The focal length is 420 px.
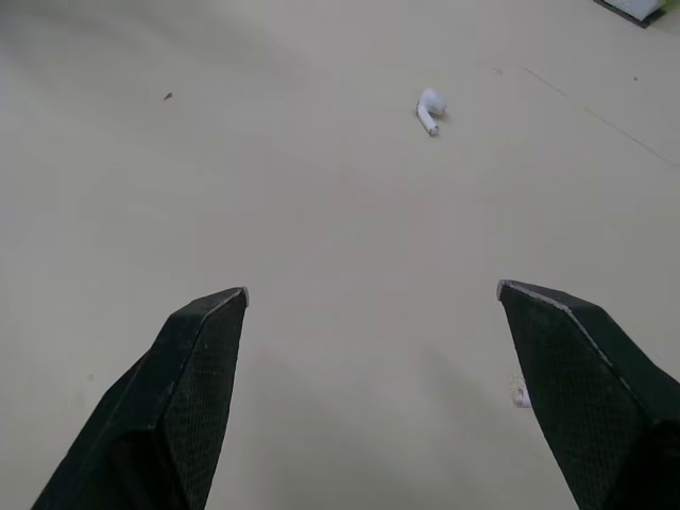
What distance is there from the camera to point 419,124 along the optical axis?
23.9cm

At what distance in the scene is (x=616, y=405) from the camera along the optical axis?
0.06m

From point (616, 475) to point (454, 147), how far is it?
0.650 feet

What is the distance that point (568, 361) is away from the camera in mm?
72

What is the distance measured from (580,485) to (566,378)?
1.7cm

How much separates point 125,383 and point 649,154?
0.31 meters

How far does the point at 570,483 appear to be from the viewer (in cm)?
7.2

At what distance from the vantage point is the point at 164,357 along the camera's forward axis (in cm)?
6.7

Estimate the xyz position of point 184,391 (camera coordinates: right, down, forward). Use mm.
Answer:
(-24, 21, 63)

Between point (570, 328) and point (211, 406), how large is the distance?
2.55 inches

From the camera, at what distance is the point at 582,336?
0.226 feet

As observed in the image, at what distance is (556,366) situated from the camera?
7.6 centimetres

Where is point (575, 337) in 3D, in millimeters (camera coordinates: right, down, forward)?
(40, 14, 70)

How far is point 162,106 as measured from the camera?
8.57 inches

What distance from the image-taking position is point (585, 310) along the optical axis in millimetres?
73

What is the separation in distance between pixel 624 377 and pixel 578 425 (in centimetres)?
1.4

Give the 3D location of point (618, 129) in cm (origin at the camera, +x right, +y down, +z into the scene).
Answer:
(18.1, -8.3, 26.7)
